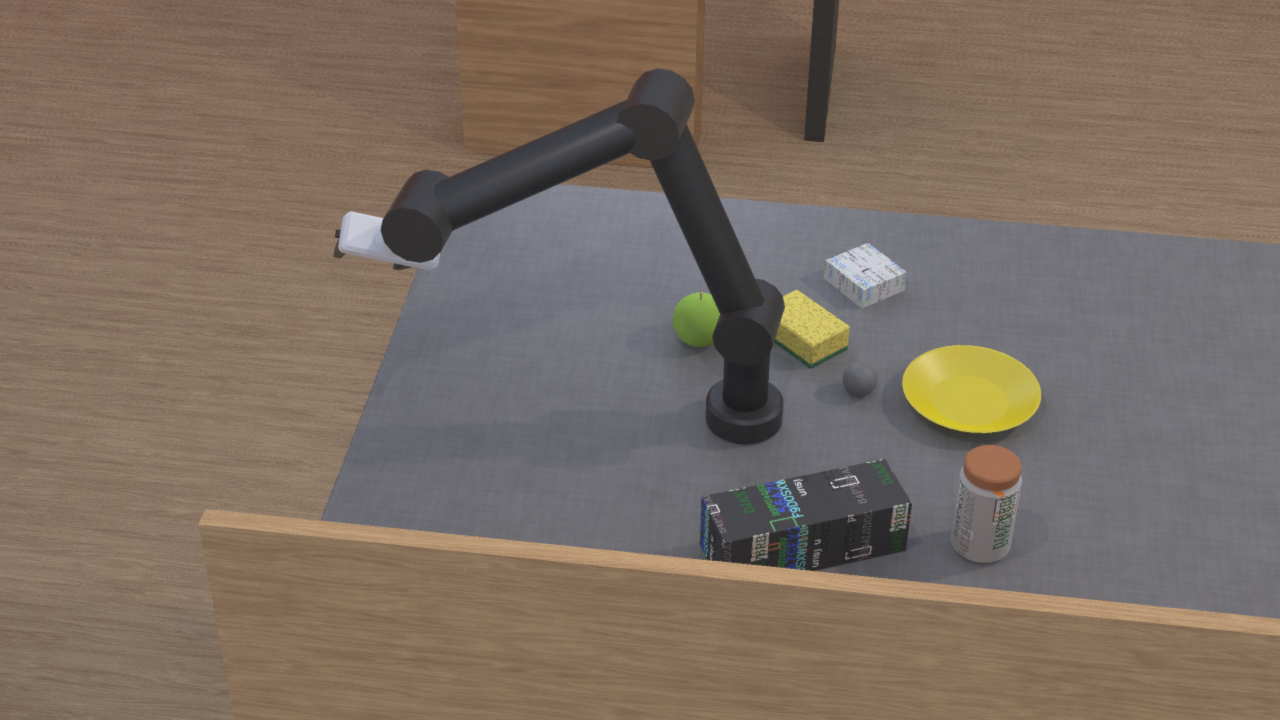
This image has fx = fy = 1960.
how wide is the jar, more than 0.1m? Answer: No
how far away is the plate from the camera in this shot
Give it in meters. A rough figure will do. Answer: Approximately 2.2m
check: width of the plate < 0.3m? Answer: Yes
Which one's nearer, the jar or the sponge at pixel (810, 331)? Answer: The jar
